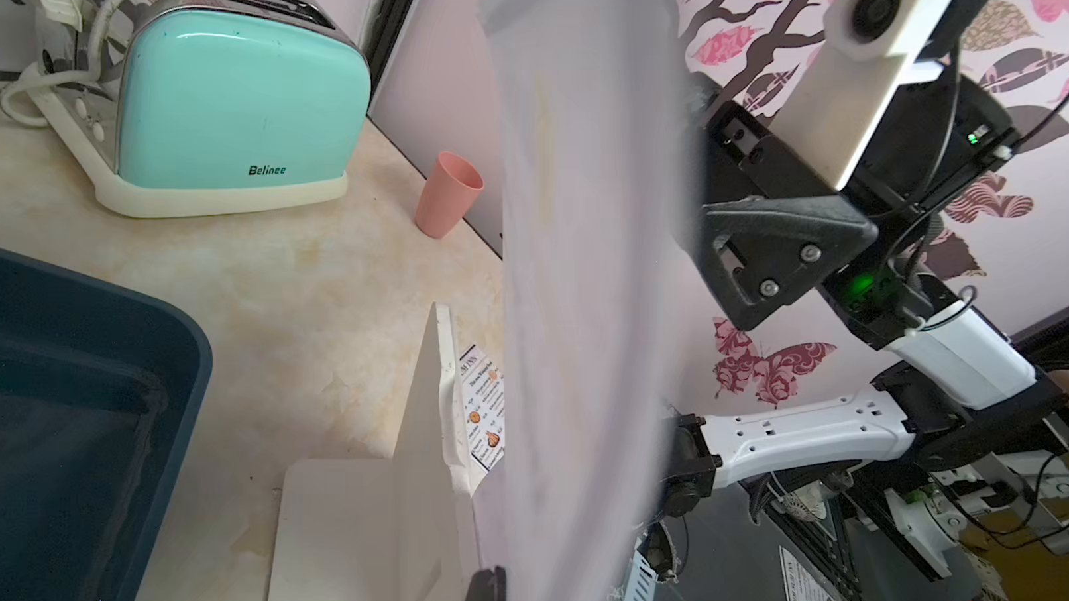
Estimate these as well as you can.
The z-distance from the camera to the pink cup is sixty-four centimetres.
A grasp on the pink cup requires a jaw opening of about seven centimetres.
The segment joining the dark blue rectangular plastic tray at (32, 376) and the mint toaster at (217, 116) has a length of twenty-five centimetres.
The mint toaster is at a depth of forty-one centimetres.
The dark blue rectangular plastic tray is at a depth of thirty-one centimetres.
